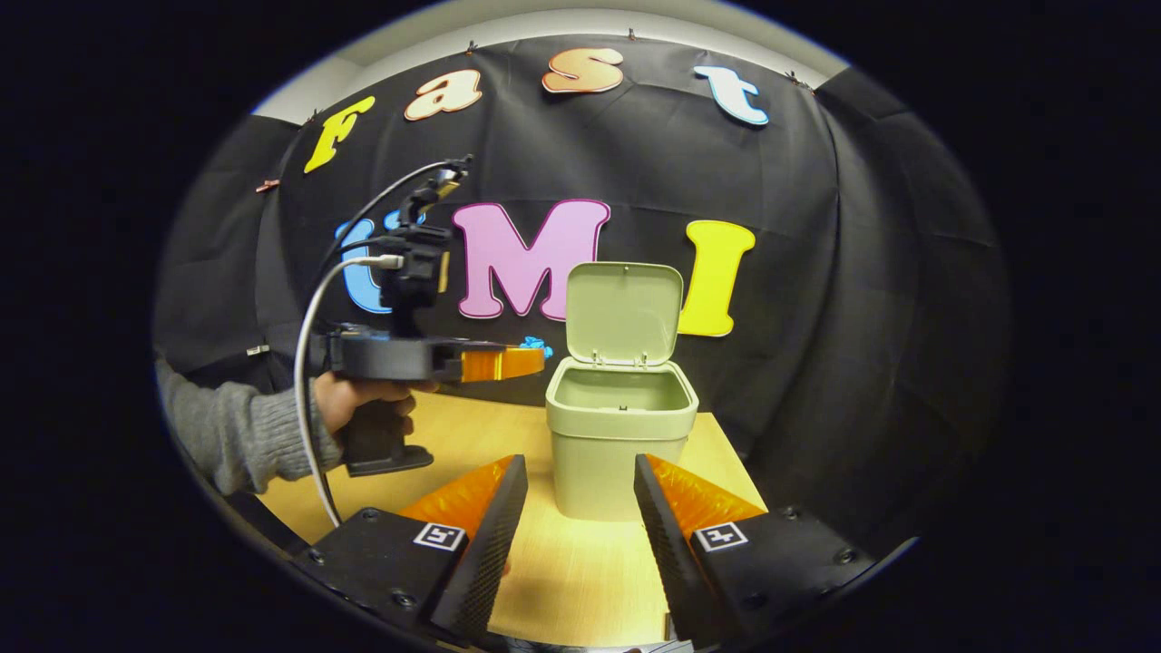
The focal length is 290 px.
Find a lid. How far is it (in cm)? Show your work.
Position in the image: (622, 300)
Endpoints: (567, 310), (678, 316)
Size in the image = sqrt((678 - 567)**2 + (316 - 310)**2) = 111 px
Real size ~ 18.4 cm
Distance from the camera = focal length * real size / size in the image = 290 * 18.4 / 111 = 48.1 cm
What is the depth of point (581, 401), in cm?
55.6
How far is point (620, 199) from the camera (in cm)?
52.3
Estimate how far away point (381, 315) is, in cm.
64.4
